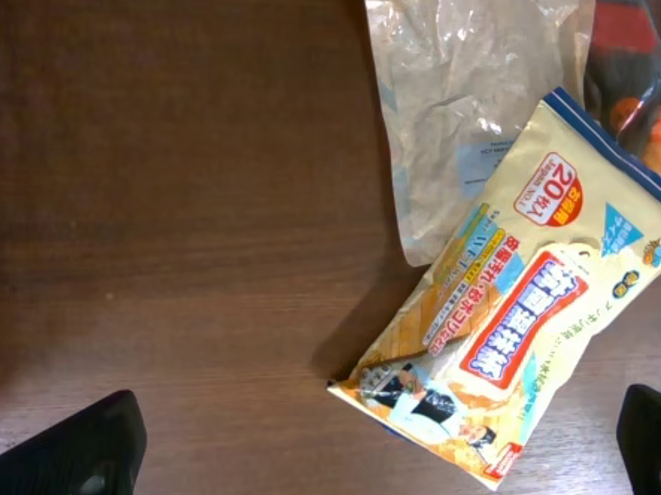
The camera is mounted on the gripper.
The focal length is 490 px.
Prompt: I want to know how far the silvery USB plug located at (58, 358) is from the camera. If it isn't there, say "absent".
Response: absent

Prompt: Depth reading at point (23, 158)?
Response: Point (23, 158) sits about 11.6 inches away.

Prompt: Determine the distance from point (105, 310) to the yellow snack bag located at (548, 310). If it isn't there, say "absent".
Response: Approximately 10.3 inches.

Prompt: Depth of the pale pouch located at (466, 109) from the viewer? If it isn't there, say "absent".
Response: About 11.2 inches.

